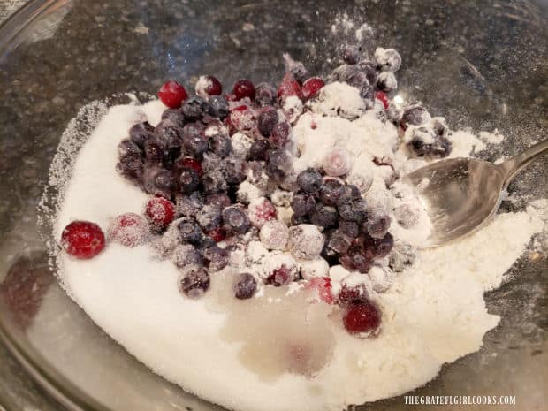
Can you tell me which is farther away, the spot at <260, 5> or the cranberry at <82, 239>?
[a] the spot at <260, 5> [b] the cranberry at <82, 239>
[a] the spot at <260, 5>
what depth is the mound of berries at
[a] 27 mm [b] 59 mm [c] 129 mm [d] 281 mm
[d] 281 mm
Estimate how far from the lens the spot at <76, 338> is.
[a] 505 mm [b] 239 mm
[b] 239 mm
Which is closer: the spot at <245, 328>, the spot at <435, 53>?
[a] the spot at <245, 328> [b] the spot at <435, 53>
[a] the spot at <245, 328>
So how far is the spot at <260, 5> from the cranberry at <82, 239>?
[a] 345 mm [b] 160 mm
[b] 160 mm
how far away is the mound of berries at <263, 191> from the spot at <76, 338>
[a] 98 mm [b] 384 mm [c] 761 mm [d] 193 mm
[a] 98 mm
